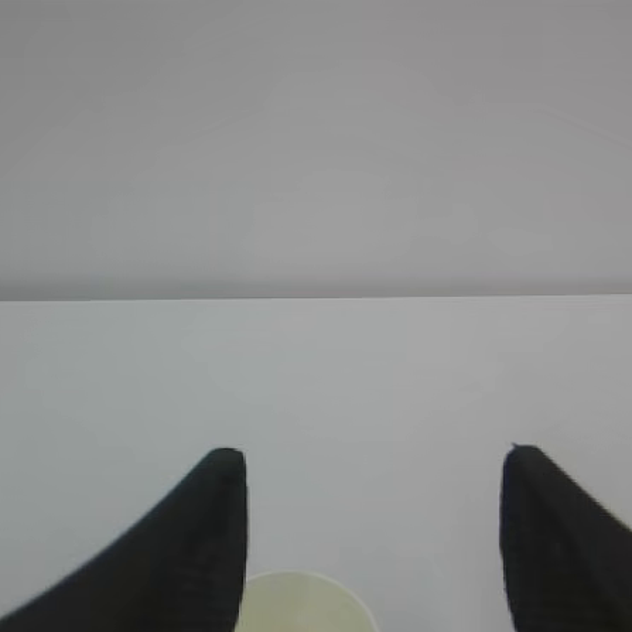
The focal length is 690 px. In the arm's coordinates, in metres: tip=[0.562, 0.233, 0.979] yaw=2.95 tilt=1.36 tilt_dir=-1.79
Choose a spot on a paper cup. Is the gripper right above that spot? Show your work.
Paper cup: at (299, 628)
Going straight down, the gripper lands: below the image
Error right in the image ≈ -0.004 m
Error up in the image ≈ 0.079 m
Image right, in the arm's axes = (cos(yaw), sin(yaw)) = (cos(2.95), sin(2.95)) = (-0.982, 0.190)
Image up, in the arm's axes = (-sin(yaw), cos(yaw)) = (-0.190, -0.982)
Move = error right × image right + error up × image up = -0.004 × (-0.982, 0.190) + 0.079 × (-0.190, -0.982) = (-0.011, -0.078) m
Target = tip + move = (0.562, 0.233) + (-0.011, -0.078) = (0.551, 0.155) m
Length of the move = √((-0.011)² + (-0.078)²) = 0.079 m
Lined up (within 0.02 m)? 0.079 ≥ 0.02, so no
